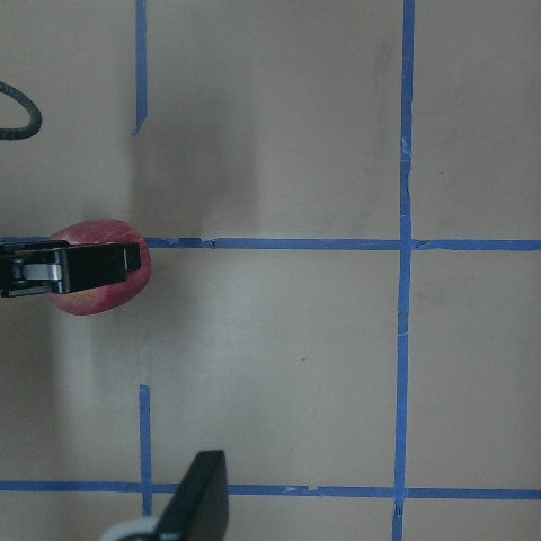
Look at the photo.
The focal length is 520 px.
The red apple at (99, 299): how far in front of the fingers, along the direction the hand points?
~23.8cm
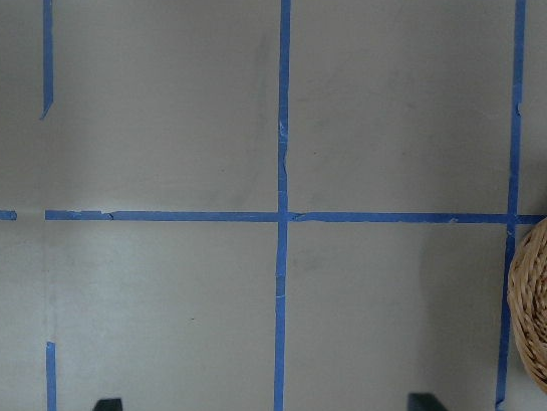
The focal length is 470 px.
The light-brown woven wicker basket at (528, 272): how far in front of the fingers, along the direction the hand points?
~25.4cm
